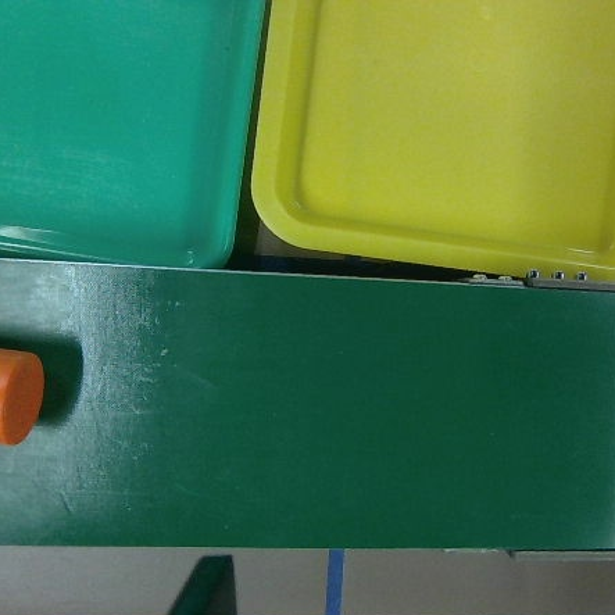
how far forward must the claw go to be level with the shallow green plastic tray at (x=90, y=118)
A. 247 millimeters
B. 863 millimeters
C. 1612 millimeters
D. 462 millimeters
A
Please report the left/right offset of the shallow green plastic tray at (x=90, y=118) from the gripper.
A. 187 millimeters right
B. 187 millimeters left
B
The shallow green plastic tray at (x=90, y=118): how far above or below the gripper axis, as the wrist camera sees it?
A. 161 millimeters up
B. 161 millimeters down
A
